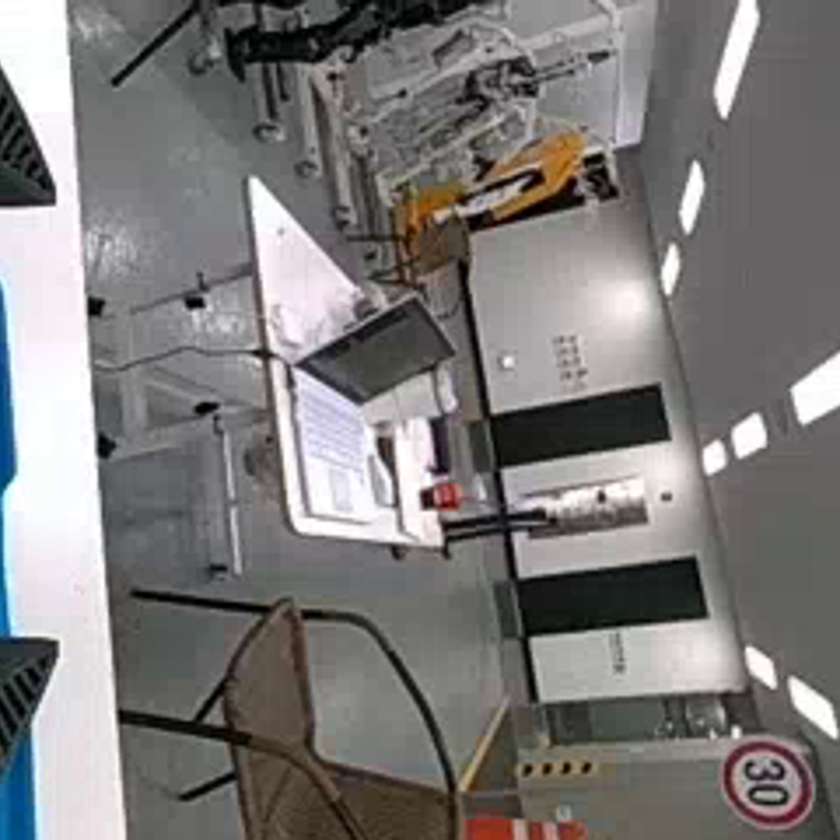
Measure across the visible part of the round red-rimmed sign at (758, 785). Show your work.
Physical size ≈ 46.2 cm
Endpoints: (722, 785), (813, 785)
Size in pixels = 813 − 722 = 91 px
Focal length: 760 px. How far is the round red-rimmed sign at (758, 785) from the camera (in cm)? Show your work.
Distance = focal length × physical size ÷ size in pixels = 760 × 46.2 ÷ 91 = 385.8 cm
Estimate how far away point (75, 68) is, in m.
2.21
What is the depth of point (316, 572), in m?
3.40
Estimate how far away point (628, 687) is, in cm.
885.7
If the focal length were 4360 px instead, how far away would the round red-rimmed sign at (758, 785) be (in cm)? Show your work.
Distance = focal length × physical size ÷ size in pixels = 4360 × 46.2 ÷ 91 = 2213.5 cm
